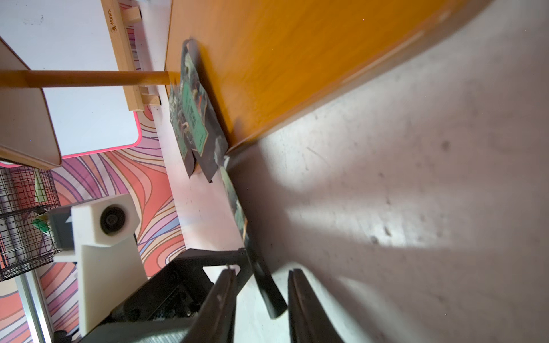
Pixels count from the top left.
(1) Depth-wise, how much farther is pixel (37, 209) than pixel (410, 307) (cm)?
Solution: about 36.7 cm
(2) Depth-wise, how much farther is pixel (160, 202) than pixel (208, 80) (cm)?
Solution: about 52.5 cm
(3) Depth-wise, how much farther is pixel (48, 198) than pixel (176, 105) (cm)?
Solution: about 23.6 cm
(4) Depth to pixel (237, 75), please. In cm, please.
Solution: about 10.0 cm
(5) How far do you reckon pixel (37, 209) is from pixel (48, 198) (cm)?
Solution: about 3.0 cm
